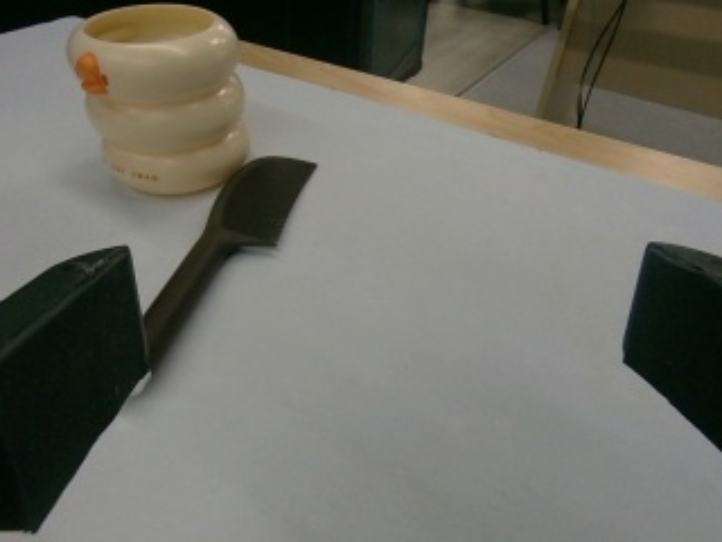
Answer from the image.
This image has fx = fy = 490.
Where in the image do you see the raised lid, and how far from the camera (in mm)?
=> not in view
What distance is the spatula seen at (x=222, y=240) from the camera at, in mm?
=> around 293 millimeters
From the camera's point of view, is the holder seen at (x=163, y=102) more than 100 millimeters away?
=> yep
